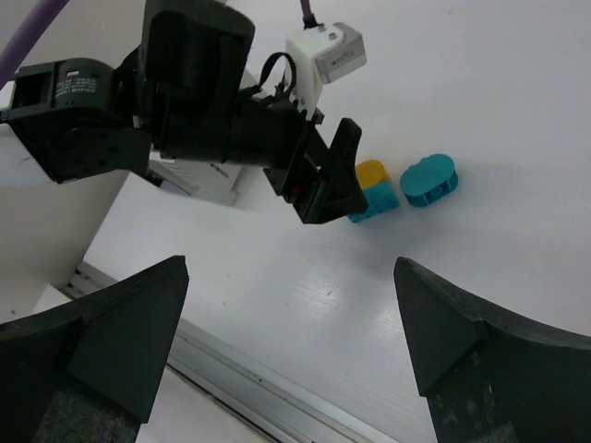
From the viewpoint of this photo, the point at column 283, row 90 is 0.328 meters away.
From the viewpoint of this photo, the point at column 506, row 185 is 0.385 meters away.
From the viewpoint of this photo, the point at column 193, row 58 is 0.234 meters away.
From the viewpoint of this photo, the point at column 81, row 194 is 0.755 meters away.
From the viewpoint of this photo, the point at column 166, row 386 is 0.487 meters away.
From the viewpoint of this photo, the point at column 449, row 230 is 0.396 meters away.
